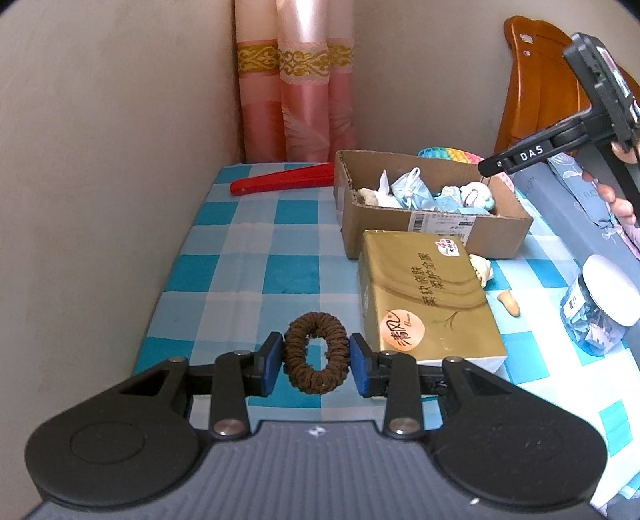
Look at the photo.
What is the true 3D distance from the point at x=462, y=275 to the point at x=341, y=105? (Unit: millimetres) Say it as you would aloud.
five hundred nine millimetres
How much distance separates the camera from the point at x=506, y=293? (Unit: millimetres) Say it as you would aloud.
two hundred seventy-one millimetres
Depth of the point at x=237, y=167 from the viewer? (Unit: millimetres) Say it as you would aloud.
four hundred eighty-seven millimetres
